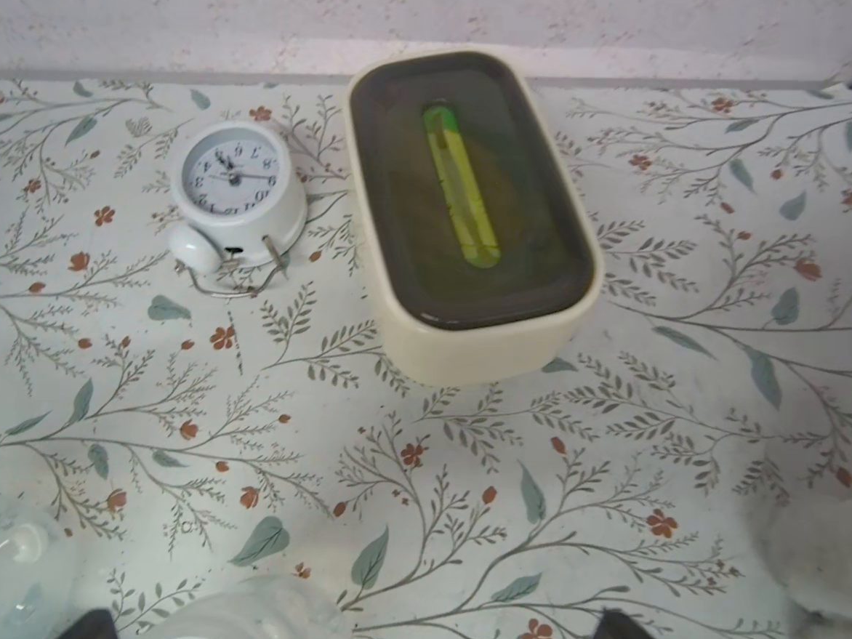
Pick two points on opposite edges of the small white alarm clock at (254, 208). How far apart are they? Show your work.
Physical size ~ 8.4 cm
Edge pixels: (178, 208), (306, 209)
Apparent size = sqrt((306 - 178)**2 + (209 - 208)**2) = 128 px
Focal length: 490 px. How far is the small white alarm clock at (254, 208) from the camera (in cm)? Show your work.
Distance from the camera = focal length * physical size / apparent size = 490 * 8.4 / 128 = 32.2 cm
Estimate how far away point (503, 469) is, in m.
0.283
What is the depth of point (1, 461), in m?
0.298
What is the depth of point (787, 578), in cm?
23.8
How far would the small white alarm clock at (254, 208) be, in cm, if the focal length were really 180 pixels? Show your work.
Distance from the camera = focal length * physical size / apparent size = 180 * 8.4 / 128 = 11.8 cm
